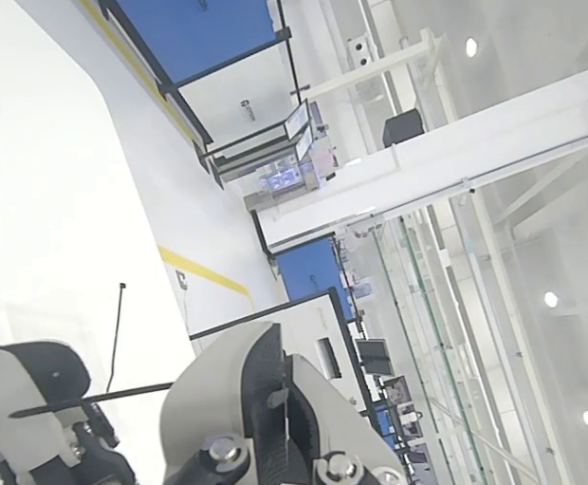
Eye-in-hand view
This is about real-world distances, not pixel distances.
Point (166,333) lies at a distance from point (441,149) of about 3.24 m.
Looking at point (166,333) and point (524,233), the one further back is point (524,233).
The straight-line distance between point (174,92) and point (406,123) is 2.10 m.
From the viewpoint of this photo, point (441,149) is 3.42 m away.
Measured point to point, point (524,233) and point (497,354) are 1.24 m apart.
Comparing how far point (497,354) and point (174,92) are from the camera, the farther is point (497,354).
